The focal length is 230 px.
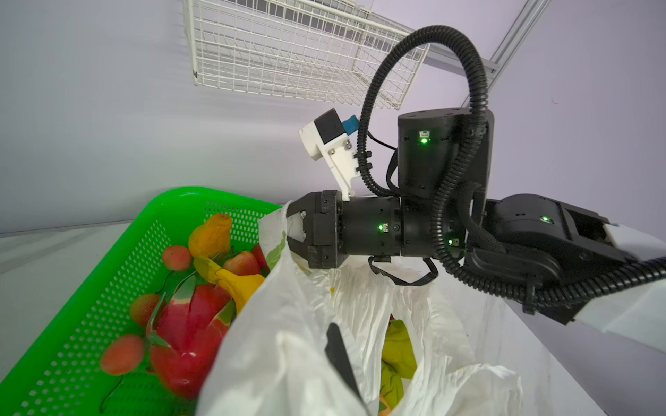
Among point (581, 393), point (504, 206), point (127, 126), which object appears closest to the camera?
point (504, 206)

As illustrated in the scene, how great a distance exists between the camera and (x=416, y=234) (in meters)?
0.203

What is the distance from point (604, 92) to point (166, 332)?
2.737 feet

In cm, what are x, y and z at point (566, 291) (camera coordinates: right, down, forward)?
(15.4, 5.2, 15.1)

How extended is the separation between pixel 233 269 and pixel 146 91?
0.906ft

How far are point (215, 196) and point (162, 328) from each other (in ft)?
0.671

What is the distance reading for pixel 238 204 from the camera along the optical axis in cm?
41.9

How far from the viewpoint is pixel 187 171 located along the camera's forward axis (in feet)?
1.449

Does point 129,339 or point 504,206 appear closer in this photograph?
point 504,206

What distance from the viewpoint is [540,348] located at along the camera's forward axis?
0.522 meters

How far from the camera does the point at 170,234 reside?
0.395 m

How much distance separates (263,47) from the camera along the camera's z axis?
33.9cm

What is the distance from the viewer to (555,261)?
0.502 feet

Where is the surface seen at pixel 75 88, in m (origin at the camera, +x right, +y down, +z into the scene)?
(-0.328, -0.143, 0.305)

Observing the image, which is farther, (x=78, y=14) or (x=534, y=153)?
(x=534, y=153)

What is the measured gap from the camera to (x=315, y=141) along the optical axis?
0.797 feet

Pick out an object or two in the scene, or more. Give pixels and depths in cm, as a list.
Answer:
- pink dragon fruit (187, 335): 26.4 cm
- yellow banana (234, 283): 29.6 cm

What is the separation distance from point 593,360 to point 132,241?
0.912m
